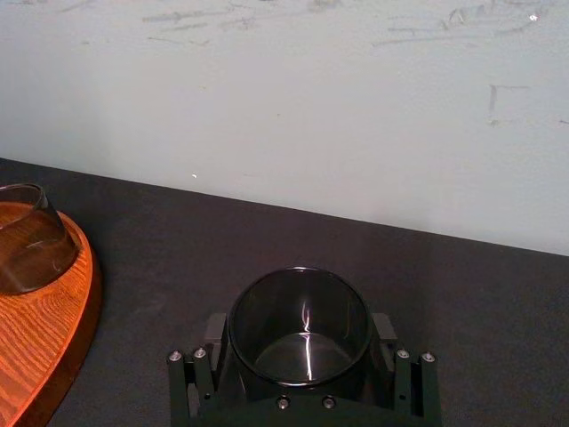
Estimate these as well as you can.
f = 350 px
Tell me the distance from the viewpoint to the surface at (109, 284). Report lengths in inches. 11.0 inches or so.
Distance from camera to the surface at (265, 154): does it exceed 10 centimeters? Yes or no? yes
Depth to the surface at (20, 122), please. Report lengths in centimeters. That's 43.7 centimeters.
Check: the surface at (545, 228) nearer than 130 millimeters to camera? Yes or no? no
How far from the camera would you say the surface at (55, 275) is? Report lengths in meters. Around 0.278 meters.
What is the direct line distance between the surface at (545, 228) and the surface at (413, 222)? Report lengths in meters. That's roughly 0.098 meters.
